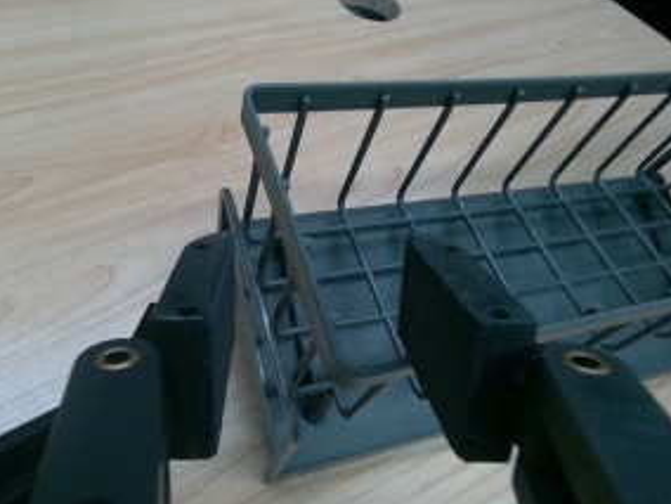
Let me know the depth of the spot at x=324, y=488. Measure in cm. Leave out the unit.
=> 19.1
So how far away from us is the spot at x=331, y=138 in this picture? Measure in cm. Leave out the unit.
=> 30.1
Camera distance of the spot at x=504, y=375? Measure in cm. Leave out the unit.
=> 7.8
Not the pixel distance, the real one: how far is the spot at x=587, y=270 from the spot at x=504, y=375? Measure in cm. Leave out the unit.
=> 22.8
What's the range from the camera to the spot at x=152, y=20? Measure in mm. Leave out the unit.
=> 320
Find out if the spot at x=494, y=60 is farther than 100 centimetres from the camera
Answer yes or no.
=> no
